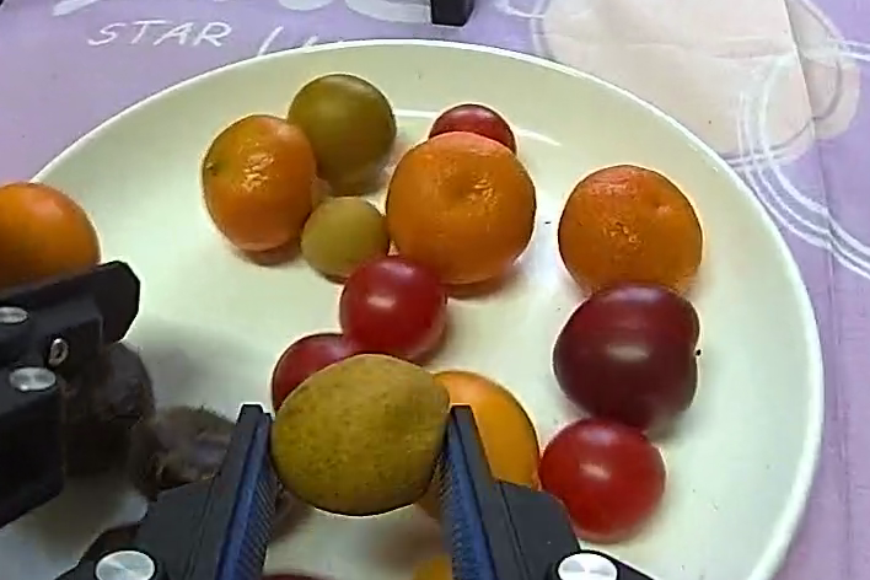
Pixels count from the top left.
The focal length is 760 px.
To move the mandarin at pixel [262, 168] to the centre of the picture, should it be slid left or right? Right.
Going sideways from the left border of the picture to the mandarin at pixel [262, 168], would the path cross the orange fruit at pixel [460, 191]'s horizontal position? No.
